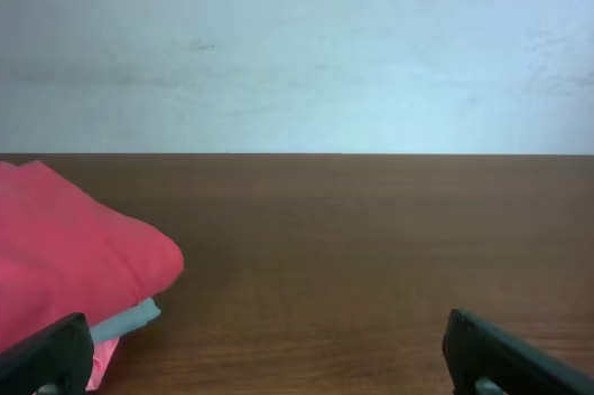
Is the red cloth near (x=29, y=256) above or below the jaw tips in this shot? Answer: Above.
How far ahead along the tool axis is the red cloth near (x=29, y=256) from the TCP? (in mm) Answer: About 100 millimeters.
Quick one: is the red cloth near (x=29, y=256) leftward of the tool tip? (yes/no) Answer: Yes.
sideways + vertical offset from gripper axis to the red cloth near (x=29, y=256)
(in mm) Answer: Left by 137 millimeters, down by 46 millimeters.
